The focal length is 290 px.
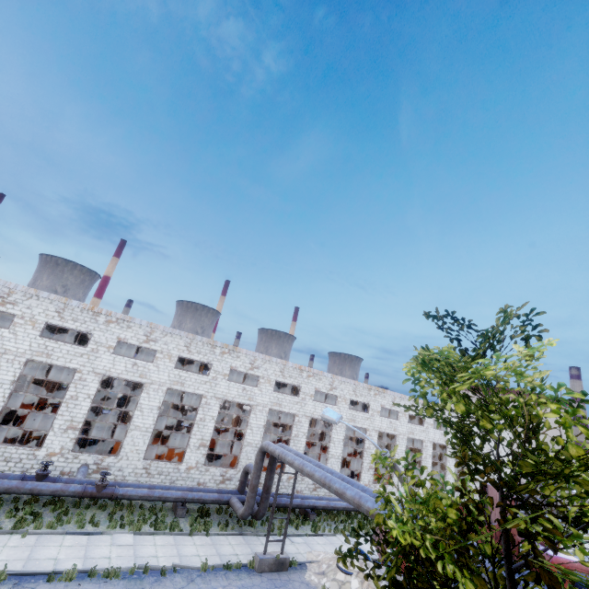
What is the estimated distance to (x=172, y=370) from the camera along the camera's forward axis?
23.4 m

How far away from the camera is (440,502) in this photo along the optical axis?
3.87 m

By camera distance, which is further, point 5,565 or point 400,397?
point 400,397

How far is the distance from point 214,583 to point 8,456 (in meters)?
15.3

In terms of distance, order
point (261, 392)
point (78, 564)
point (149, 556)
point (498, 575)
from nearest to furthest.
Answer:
1. point (498, 575)
2. point (78, 564)
3. point (149, 556)
4. point (261, 392)

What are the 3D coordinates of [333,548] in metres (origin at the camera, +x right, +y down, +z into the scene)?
(2.45, 15.97, 18.48)

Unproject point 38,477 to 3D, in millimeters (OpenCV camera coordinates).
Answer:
(-13979, 9964, 16062)

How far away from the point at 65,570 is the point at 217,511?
976 cm

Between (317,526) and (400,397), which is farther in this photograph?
(400,397)

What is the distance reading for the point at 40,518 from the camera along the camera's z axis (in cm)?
1382

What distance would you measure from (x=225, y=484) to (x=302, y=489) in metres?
7.31

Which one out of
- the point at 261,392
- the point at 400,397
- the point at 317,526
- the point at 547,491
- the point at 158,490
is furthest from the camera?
the point at 400,397

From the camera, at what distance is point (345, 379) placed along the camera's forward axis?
31.1 m

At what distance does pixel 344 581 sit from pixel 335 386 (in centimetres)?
1684

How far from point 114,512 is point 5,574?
21.7 ft

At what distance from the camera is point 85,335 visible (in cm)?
3606

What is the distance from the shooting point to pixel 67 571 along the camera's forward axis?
11.2 meters

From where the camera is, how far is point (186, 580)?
12.6 meters

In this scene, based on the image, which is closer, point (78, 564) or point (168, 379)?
point (78, 564)

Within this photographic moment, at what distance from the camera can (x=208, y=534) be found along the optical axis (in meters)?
16.5

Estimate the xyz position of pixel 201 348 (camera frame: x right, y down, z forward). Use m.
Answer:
(-7.88, 4.54, 24.83)

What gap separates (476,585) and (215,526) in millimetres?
19637

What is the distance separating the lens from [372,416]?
32156 millimetres
